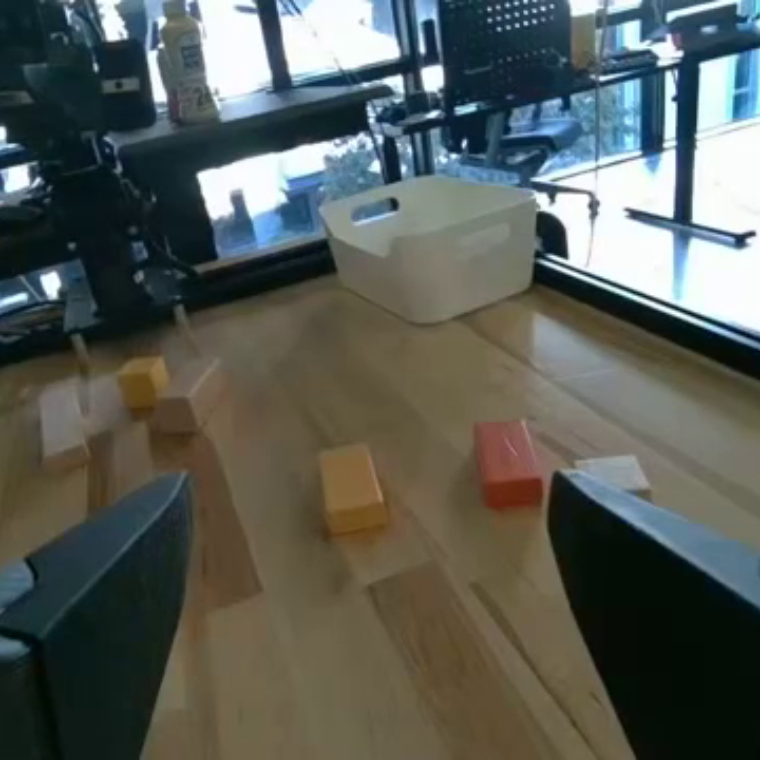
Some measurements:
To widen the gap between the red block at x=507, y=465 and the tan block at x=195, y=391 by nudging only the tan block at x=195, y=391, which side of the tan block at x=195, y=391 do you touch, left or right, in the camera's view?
right

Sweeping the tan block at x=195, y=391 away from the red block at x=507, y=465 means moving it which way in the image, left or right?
left

